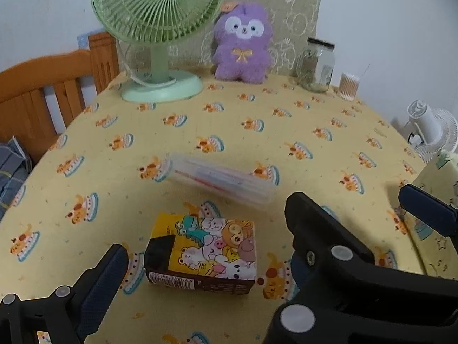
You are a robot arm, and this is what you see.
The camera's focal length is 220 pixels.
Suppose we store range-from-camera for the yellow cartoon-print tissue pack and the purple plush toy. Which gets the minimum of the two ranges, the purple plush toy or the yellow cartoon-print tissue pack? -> The yellow cartoon-print tissue pack
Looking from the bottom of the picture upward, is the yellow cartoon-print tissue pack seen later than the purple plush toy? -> No
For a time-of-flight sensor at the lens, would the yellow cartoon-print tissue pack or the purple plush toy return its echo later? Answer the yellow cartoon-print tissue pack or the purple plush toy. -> The purple plush toy
